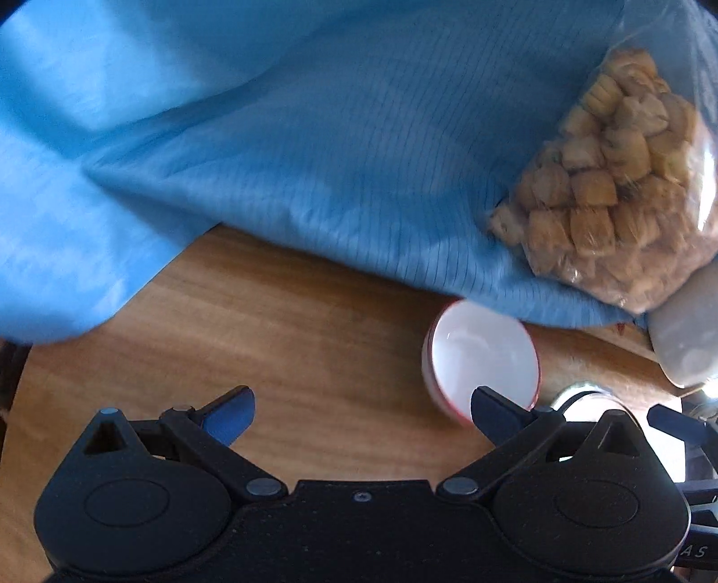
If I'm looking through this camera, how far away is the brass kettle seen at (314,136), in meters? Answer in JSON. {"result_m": null}
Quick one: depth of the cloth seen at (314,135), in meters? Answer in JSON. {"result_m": 0.175}
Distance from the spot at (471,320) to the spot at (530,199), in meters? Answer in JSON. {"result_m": 0.086}
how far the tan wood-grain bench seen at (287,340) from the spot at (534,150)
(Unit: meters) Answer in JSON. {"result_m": 0.205}
